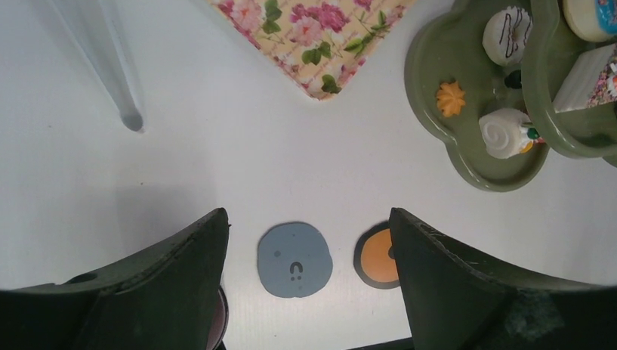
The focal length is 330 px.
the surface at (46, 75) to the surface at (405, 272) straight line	0.340 metres
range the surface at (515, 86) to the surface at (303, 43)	0.276 metres
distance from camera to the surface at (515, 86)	0.406 metres
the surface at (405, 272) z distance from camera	0.124 metres
